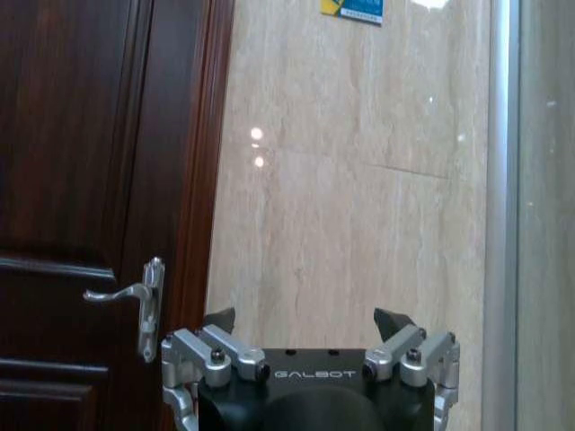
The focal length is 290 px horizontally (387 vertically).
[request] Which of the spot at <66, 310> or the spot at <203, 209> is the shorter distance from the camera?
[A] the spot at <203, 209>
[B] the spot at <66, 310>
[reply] A
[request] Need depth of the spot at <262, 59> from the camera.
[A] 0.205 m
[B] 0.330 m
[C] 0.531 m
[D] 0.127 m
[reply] C
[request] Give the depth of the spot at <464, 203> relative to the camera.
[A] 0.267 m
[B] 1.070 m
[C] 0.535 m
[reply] C
